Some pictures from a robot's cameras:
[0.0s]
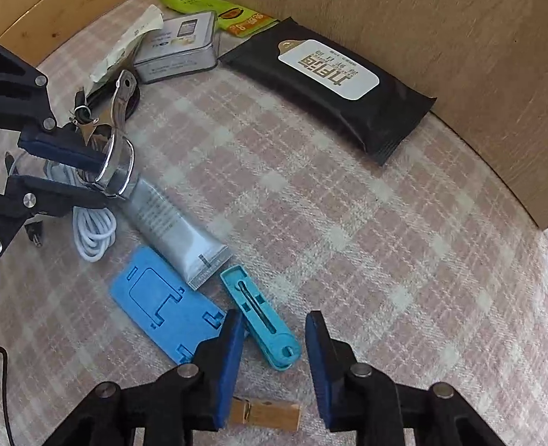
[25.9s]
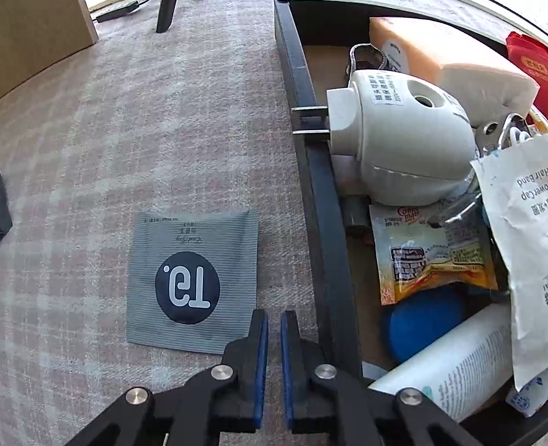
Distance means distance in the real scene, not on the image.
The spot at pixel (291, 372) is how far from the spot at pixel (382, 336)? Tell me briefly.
Roughly 63mm.
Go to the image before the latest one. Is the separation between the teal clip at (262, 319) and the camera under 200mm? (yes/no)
yes
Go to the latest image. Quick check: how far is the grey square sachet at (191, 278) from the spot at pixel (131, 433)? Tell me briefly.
Just about 92mm.
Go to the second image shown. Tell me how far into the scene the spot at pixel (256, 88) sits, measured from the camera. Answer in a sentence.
It's 179mm away.
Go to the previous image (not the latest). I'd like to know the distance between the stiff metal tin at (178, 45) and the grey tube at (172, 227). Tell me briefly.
roughly 147mm
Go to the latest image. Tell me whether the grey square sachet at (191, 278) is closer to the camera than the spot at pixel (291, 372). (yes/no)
no
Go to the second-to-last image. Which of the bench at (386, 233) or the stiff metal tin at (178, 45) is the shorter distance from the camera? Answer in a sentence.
The bench is closest.
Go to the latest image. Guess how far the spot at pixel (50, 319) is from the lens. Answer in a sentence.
The spot at pixel (50, 319) sits about 131mm away.
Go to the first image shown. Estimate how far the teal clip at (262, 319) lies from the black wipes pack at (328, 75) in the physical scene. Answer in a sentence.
The distance is about 155mm.
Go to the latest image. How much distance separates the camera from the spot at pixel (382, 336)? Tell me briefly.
About 120mm from the camera.
